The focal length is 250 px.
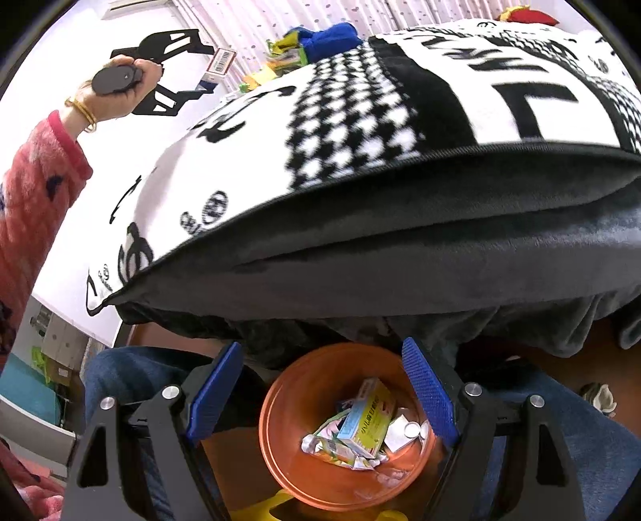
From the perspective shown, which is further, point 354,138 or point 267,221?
point 267,221

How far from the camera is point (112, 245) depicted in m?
0.256

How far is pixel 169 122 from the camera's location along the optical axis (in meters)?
1.325

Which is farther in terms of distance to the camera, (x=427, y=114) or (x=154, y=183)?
(x=154, y=183)

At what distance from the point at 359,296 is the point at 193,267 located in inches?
5.43

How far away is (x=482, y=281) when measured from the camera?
147 millimetres

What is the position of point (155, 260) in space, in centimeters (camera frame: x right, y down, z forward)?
(-15.1, -1.6, 18.6)

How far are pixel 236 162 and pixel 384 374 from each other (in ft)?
1.323

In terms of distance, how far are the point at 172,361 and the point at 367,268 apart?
1.526 ft

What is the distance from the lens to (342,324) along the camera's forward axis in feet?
0.873

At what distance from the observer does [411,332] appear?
220 mm

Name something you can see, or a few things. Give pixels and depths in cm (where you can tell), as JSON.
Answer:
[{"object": "red sleeve", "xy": [36, 192]}, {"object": "orange bin", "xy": [289, 401], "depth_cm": 35.4}]

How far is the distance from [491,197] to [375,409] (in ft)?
1.326

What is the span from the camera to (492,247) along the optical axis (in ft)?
0.389

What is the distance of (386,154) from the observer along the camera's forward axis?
0.107 meters

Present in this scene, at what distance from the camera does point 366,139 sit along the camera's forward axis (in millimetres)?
112

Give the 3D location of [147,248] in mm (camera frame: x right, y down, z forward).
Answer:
(-170, -29, 194)

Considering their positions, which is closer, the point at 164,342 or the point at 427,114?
the point at 427,114
